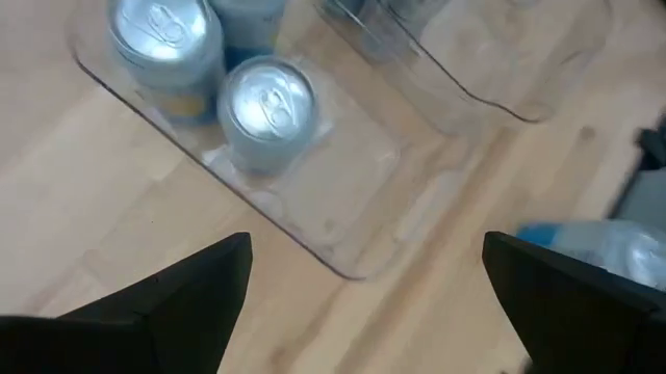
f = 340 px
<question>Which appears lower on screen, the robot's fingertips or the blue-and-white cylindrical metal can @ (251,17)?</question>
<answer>the robot's fingertips</answer>
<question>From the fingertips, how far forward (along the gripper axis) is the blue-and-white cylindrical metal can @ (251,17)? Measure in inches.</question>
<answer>6 in</answer>
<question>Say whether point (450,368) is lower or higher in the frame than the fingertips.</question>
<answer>lower</answer>
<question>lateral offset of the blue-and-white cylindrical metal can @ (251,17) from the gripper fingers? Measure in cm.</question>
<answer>left by 7 cm</answer>
